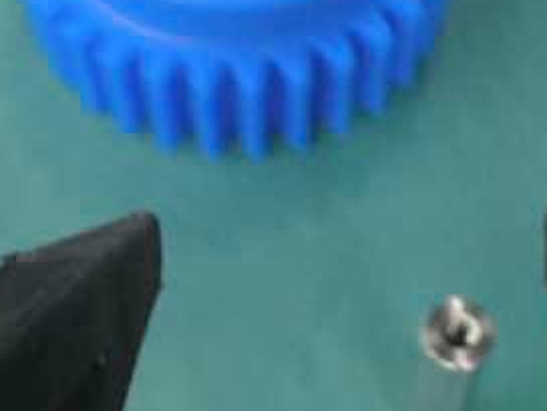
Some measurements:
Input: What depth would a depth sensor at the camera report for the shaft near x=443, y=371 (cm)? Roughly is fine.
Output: 22 cm.
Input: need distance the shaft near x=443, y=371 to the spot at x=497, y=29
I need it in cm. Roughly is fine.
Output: 11 cm.
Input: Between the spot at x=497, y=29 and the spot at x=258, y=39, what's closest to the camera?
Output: The spot at x=258, y=39.
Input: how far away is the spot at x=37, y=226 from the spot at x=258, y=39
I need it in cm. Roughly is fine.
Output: 6 cm.
